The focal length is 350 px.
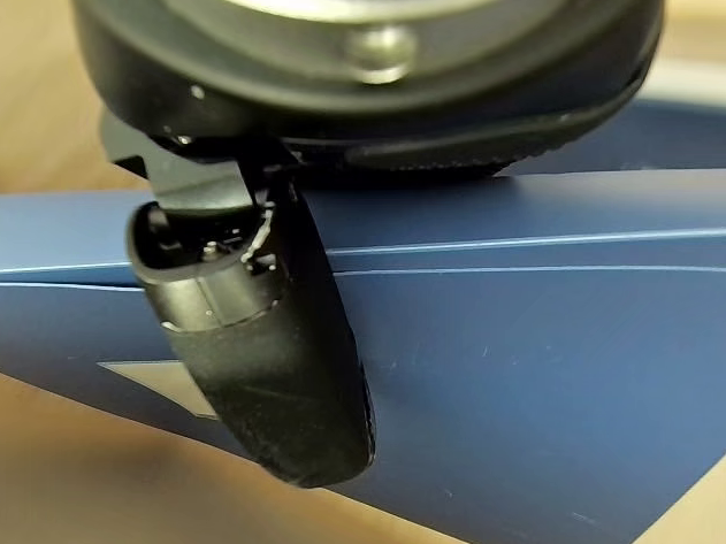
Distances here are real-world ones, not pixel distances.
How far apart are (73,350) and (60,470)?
107mm

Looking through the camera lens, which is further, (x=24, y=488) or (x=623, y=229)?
(x=24, y=488)

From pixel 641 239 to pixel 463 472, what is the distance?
11.3 cm

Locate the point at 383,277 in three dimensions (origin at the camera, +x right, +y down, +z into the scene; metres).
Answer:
(0.005, 0.001, 0.085)

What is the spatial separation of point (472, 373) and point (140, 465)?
0.644 feet

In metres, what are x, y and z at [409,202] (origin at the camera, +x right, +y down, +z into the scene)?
(0.012, -0.018, 0.089)

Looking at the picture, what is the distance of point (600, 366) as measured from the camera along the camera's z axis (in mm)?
98

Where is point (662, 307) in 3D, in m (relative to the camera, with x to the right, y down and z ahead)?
(0.074, 0.009, 0.085)

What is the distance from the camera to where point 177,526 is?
174mm

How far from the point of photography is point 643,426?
0.370ft

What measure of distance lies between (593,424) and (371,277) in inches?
3.74

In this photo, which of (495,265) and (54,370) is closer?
(495,265)

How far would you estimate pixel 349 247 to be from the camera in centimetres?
8.1

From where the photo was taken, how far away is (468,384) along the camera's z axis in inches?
4.23

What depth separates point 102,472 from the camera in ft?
0.594

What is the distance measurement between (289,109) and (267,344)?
37mm

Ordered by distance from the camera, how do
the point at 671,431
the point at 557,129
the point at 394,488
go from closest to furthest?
the point at 557,129 < the point at 671,431 < the point at 394,488

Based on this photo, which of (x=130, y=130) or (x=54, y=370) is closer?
(x=130, y=130)

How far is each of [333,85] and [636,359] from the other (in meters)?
0.106

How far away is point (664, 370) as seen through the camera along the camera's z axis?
0.098m

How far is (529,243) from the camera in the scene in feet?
0.254

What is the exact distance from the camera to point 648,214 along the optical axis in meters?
0.079

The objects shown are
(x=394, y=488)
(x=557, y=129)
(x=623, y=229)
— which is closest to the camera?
(x=557, y=129)
